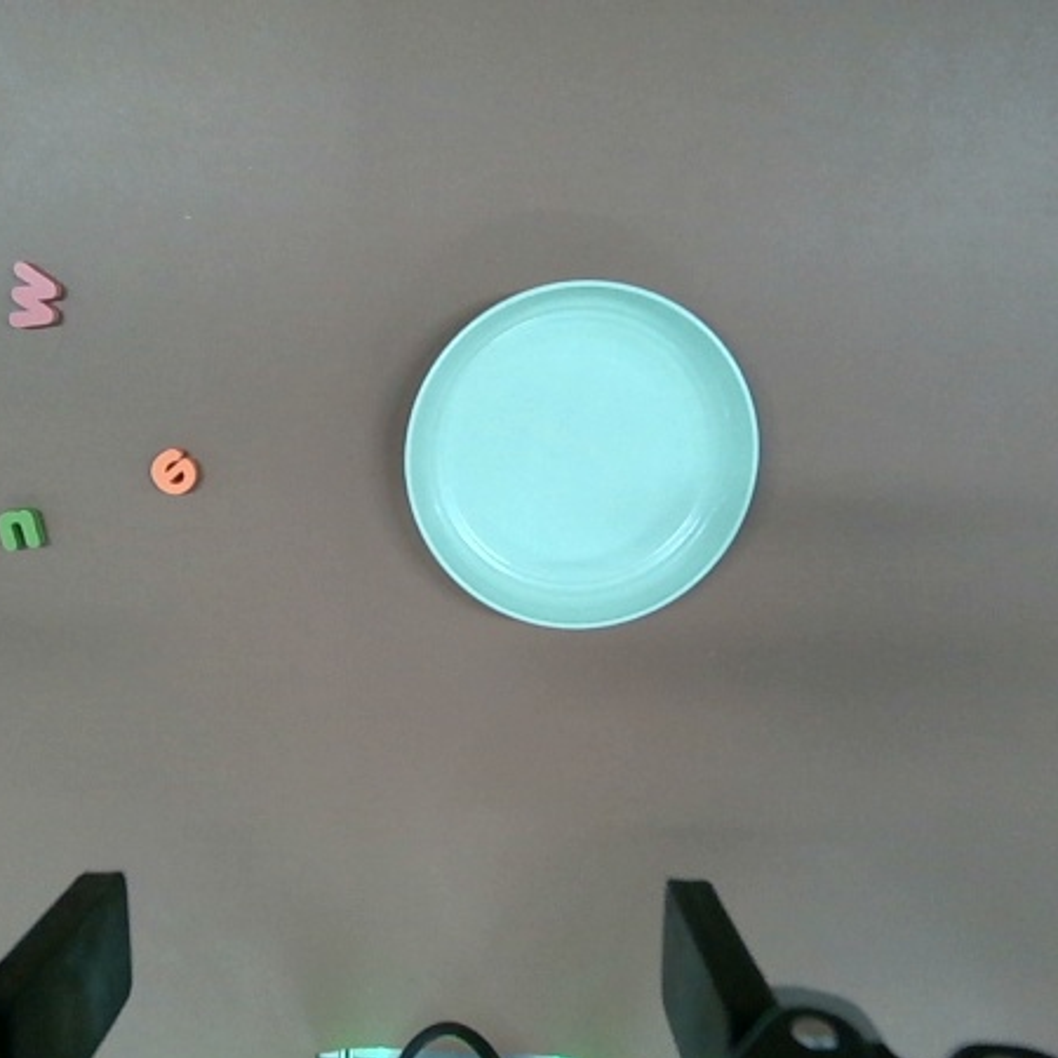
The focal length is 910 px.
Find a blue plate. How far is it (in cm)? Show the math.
Position in the image: (581, 436)
Edge pixels: (456, 580), (707, 329)
Apparent size = √((707 − 456)² + (580 − 329)²) = 355 px
Physical size ≈ 19.8 cm
Distance from the camera = focal length × physical size / apparent size = 910 × 19.8 / 355 = 50.8 cm
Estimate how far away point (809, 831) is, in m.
0.61
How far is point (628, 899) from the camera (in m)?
0.63
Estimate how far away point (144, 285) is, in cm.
50.8
